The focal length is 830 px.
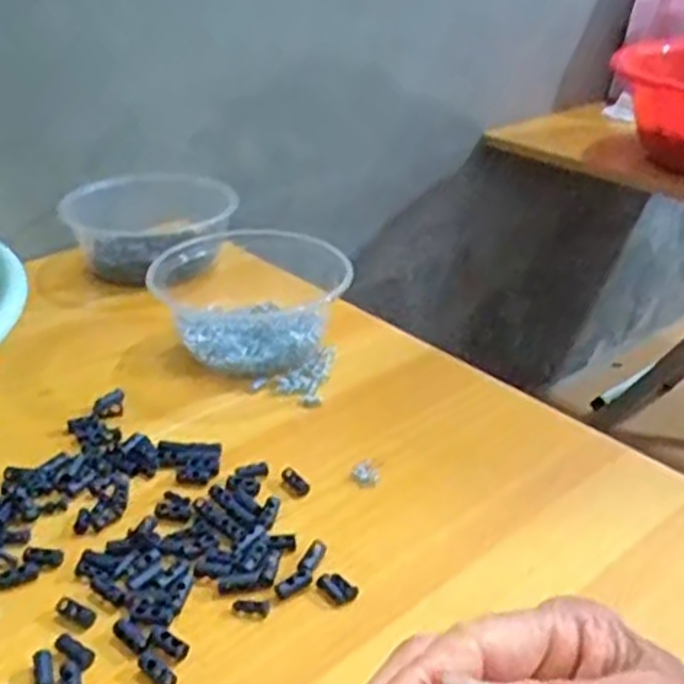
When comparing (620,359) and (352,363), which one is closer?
(352,363)

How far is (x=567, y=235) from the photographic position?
4.549 ft

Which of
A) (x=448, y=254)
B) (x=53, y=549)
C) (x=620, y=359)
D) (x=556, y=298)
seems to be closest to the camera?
(x=53, y=549)

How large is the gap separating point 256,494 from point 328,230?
0.549 metres

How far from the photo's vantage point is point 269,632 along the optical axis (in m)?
0.372

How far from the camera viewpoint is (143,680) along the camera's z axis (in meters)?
0.348

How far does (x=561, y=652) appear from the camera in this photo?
238mm

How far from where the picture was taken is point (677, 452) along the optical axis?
1.323m

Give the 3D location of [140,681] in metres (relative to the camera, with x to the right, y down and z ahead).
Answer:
(-0.084, 0.142, 0.348)

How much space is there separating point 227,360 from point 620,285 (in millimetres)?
1110

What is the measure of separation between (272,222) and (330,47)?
21.2 cm

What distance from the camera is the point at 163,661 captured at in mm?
354

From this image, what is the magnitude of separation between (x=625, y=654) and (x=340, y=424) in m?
0.287

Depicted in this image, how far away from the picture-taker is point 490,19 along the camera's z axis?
116.8 cm

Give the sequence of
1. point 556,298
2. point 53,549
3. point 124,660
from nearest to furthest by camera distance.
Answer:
point 124,660
point 53,549
point 556,298

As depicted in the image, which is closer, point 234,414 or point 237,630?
point 237,630

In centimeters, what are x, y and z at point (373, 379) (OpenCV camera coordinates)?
(2.1, 2.5, 55.2)

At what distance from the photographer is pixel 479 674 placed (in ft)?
0.742

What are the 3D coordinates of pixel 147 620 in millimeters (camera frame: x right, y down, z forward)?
(-87, 125, 374)

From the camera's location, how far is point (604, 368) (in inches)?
61.30

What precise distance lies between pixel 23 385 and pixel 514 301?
965 mm

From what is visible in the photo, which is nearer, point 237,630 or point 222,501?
point 237,630

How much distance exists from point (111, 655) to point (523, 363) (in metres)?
1.176
